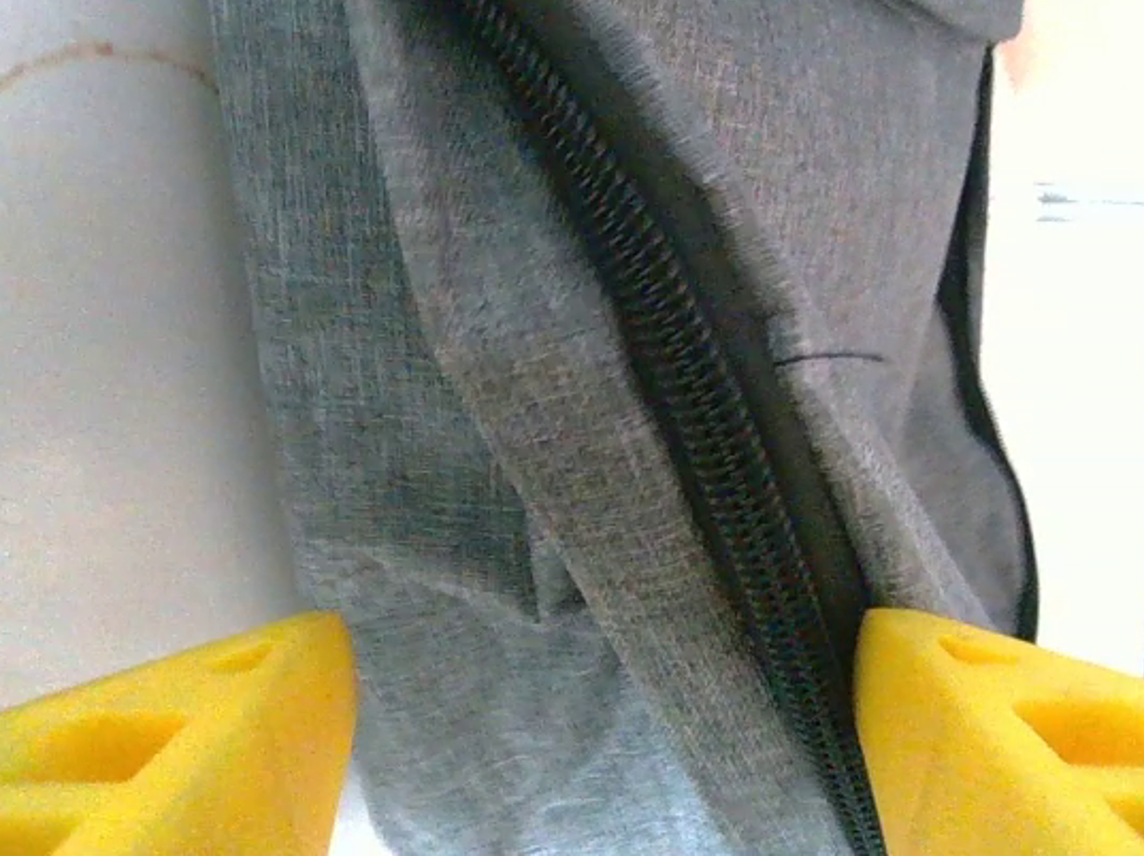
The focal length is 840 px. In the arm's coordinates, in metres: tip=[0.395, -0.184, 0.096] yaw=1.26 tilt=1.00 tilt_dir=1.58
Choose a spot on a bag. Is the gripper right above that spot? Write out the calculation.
Bag: pixel (606, 120)
Spot straight below the gripper: (407, 584)
Gap right in the image ~ 0.008 m
Gap up in the image ~ 0.059 m
Image right, in the arm's axes = (cos(yaw), sin(yaw)) = (cos(1.26), sin(1.26)) = (0.306, 0.952)
Image up, in the arm's axes = (-sin(yaw), cos(yaw)) = (-0.952, 0.306)
Move = gap right * image right + gap up * image up = 0.008 * (0.306, 0.952) + 0.059 * (-0.952, 0.306) = (-0.054, 0.026) m
Target = tip + move = (0.395, -0.184) + (-0.054, 0.026) = (0.341, -0.158) m
Distance to move = sqrt((-0.054)**2 + 0.026**2) = 0.060 m
Lined up (within 0.02 m)? 0.060 >= 0.02, so no
